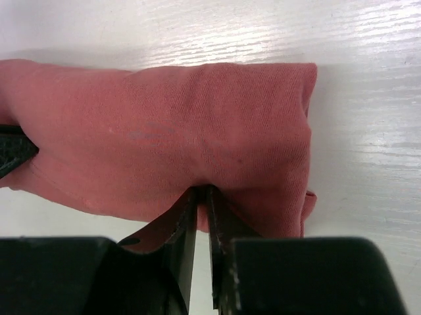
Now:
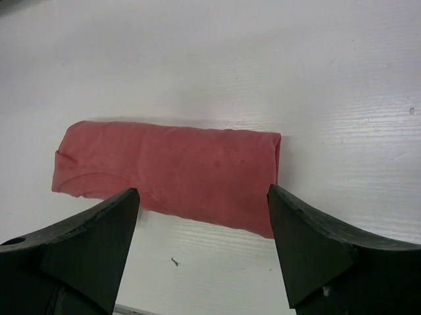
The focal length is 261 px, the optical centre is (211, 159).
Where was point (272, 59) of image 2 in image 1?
out of view
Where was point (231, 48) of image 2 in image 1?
out of view
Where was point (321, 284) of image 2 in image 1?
on the gripper
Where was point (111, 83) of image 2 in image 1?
out of view
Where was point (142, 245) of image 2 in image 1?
hidden
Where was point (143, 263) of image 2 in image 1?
hidden
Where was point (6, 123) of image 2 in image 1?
out of view
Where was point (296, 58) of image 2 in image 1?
out of view
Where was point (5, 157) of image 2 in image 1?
out of view
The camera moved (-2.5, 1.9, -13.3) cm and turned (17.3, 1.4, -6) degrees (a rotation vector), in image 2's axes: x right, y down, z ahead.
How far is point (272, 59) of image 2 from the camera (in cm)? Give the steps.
Same point in image 1: out of view, so can't triangulate
Depth by eye ≈ 27.3 cm
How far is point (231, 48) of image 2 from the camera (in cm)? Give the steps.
Same point in image 1: out of view, so can't triangulate
Depth by eye ≈ 28.9 cm
